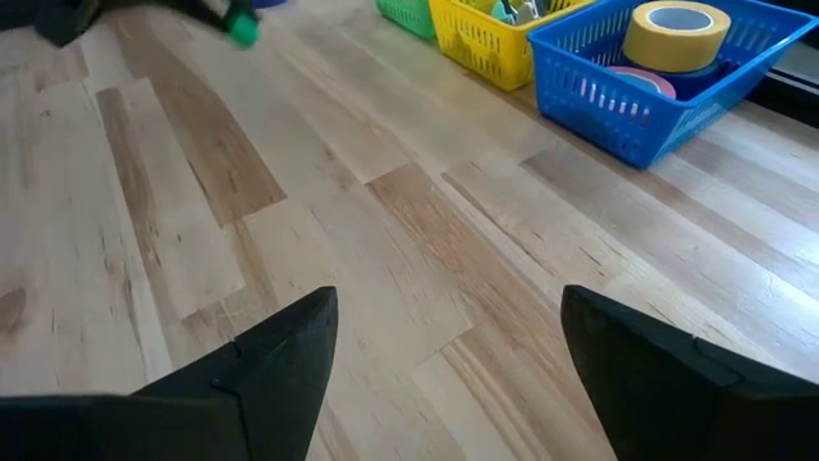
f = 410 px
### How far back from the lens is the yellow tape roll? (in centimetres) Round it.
27 centimetres

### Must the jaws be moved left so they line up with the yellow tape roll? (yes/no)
no

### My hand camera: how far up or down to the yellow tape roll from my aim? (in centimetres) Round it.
up by 8 centimetres

